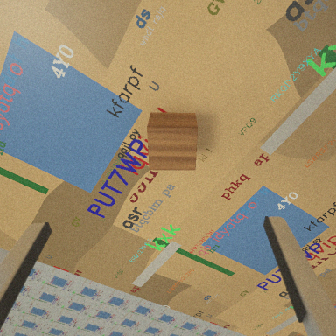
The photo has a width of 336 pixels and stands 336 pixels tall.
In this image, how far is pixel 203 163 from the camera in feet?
0.666

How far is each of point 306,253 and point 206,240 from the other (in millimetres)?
105

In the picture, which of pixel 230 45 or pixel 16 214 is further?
pixel 16 214

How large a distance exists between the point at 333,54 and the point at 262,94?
1.90 inches

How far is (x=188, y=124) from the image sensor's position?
164 millimetres

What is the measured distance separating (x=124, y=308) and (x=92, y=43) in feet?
6.675

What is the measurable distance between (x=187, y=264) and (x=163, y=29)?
0.709 feet

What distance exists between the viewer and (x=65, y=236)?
24.9 centimetres

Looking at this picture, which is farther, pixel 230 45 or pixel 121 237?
pixel 121 237

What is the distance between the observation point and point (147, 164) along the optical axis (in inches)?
8.07

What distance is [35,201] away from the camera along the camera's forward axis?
0.228m

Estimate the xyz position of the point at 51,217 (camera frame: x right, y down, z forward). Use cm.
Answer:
(-10.3, 4.4, 23.7)

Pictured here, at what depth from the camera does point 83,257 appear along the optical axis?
0.265 m

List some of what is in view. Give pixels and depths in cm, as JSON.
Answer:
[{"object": "block", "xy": [172, 141], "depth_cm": 16.4}]

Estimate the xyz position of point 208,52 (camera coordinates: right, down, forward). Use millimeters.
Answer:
(25, -71, 160)

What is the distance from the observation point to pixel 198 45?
0.159 meters

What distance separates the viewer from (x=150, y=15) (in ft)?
0.496
